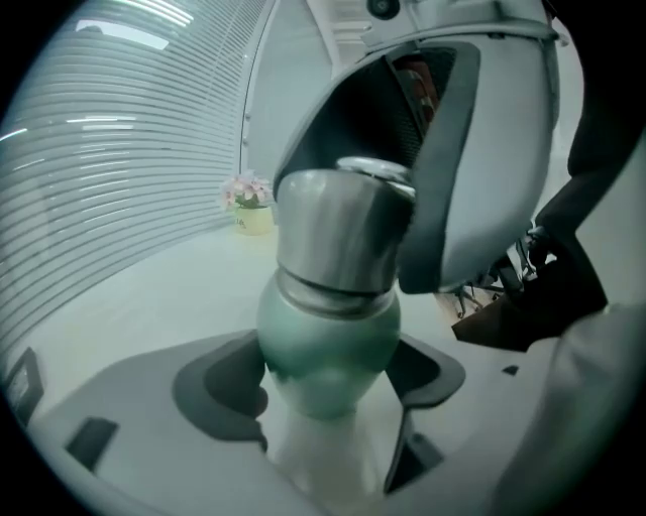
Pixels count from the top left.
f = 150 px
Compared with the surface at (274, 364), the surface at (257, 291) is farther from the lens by 0.127 meters.
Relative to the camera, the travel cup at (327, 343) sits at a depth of 0.065 meters.
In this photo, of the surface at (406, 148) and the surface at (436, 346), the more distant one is the surface at (436, 346).
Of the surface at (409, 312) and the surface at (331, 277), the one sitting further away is the surface at (409, 312).
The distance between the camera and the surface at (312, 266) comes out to 0.064 meters.
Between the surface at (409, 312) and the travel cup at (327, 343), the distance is 0.175 meters.
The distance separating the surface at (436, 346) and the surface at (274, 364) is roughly 0.176 meters.
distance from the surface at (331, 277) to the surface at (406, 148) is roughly 0.116 meters
